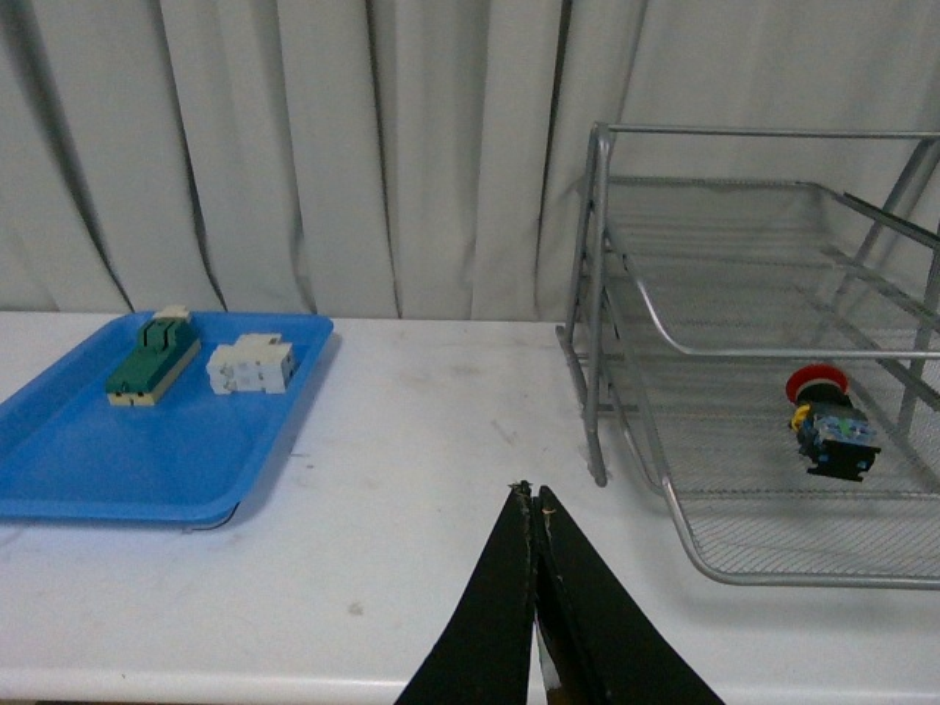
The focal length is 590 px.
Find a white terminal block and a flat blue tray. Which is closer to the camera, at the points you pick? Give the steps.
White terminal block: at (250, 366), depth ~ 58.0 cm
Flat blue tray: at (90, 454), depth ~ 50.9 cm
Comparison: 50.9 < 58.0
Closer to the camera: flat blue tray
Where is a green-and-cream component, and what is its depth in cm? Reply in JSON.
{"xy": [149, 357], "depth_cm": 60.1}
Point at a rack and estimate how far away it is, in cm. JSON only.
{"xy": [595, 369], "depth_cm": 49.7}
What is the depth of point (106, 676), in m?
0.34
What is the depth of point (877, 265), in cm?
55.9
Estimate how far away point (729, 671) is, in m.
0.34
